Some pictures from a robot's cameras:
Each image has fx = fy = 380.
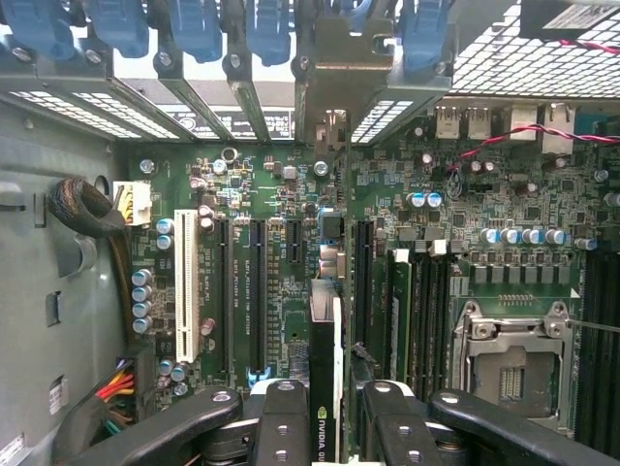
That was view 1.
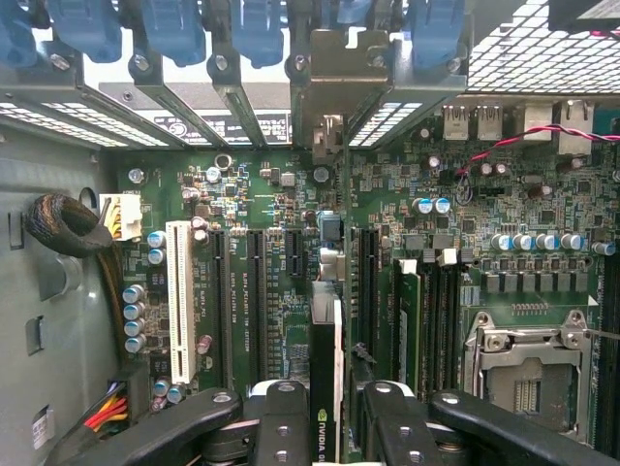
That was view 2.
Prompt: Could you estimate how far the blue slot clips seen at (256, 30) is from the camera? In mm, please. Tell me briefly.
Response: 87 mm, roughly.

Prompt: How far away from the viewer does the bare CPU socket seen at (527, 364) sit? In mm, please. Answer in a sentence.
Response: The camera is 220 mm from the bare CPU socket seen at (527, 364).

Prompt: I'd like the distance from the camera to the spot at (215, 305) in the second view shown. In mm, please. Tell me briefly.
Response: 211 mm from the camera.

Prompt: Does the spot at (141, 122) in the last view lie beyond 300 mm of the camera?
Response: no

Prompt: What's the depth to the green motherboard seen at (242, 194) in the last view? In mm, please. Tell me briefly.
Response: Approximately 209 mm.

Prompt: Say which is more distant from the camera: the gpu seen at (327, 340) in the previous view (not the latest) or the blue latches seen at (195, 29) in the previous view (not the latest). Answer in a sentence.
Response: The gpu sits farther back.

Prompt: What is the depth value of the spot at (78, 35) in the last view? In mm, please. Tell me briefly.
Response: Close to 86 mm.

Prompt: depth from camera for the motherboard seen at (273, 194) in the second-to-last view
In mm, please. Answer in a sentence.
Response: I'd say 224 mm.

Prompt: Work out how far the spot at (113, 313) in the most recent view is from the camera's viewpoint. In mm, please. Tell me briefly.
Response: Depth: 209 mm.

